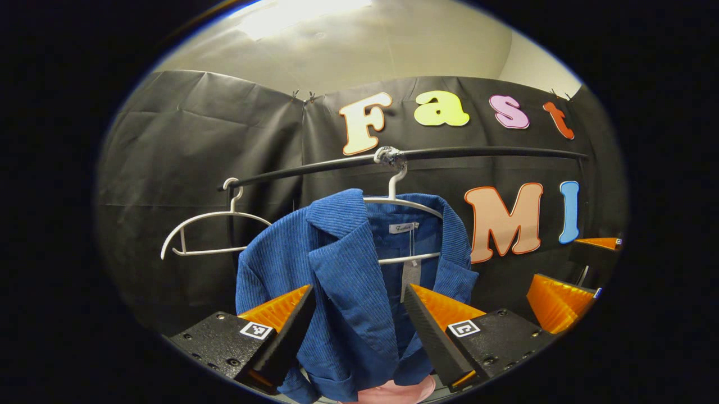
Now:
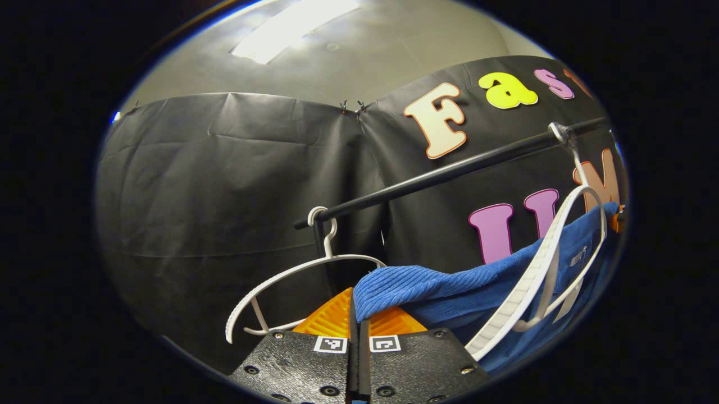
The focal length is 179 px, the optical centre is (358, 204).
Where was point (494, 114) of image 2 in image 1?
[412, 128]
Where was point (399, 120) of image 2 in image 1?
[333, 117]
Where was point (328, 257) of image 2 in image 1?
[231, 211]
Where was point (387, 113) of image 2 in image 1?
[327, 108]
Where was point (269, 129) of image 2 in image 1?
[223, 108]
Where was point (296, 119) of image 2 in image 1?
[248, 102]
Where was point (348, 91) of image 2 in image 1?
[307, 80]
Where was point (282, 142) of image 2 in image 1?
[229, 121]
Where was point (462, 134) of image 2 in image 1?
[375, 140]
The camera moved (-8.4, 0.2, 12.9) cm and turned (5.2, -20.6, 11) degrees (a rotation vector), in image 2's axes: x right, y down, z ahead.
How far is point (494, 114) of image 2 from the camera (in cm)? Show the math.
Match in image 1: (412, 128)
Lens distortion: too large to triangulate
Estimated depth ≈ 34.3 cm
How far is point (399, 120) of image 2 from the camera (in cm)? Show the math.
Match in image 1: (333, 117)
Lens distortion: too large to triangulate
Estimated depth ≈ 61.2 cm
